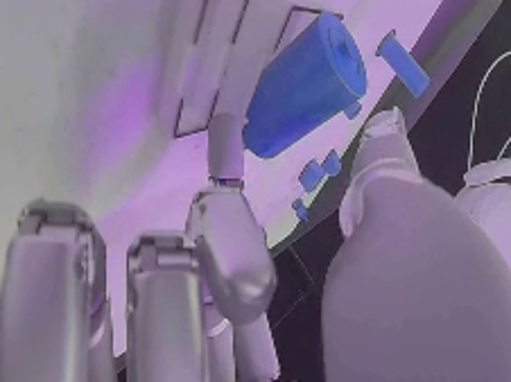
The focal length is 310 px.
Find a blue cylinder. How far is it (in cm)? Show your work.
Location: (304, 84)
Opposite edges: (273, 64), (327, 118)
Size in pixels = sqrt((327 - 273)^2 + (118 - 64)^2) = 76 px
Actual size: about 2.9 cm
Depth = focal length * actual size / size in pixels = 310 * 2.9 / 76 = 11.8 cm
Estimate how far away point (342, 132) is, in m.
0.302
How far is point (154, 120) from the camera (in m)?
0.121
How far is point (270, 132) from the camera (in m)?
0.136
